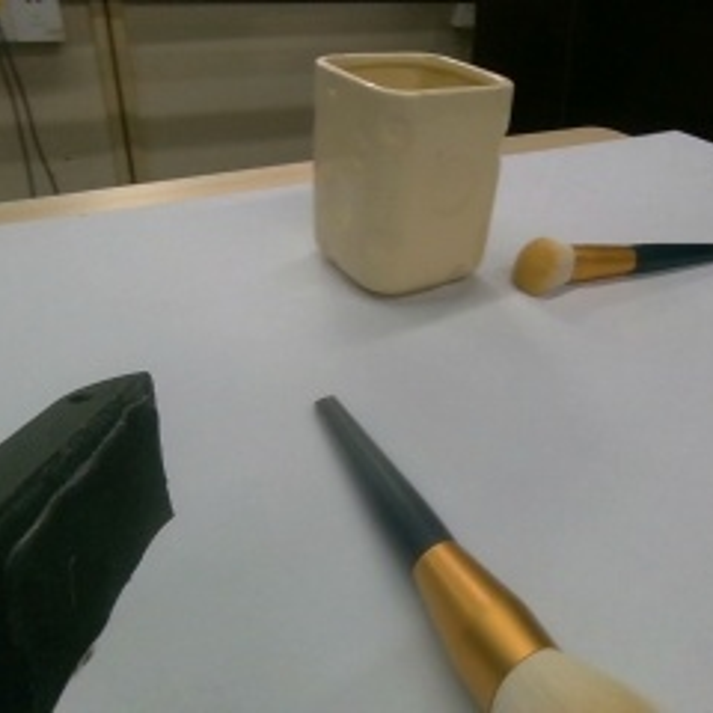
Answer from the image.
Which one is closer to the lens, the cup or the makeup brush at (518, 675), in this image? the makeup brush
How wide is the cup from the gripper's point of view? approximately 9.5 cm
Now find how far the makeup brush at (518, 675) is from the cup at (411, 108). approximately 23.3 cm
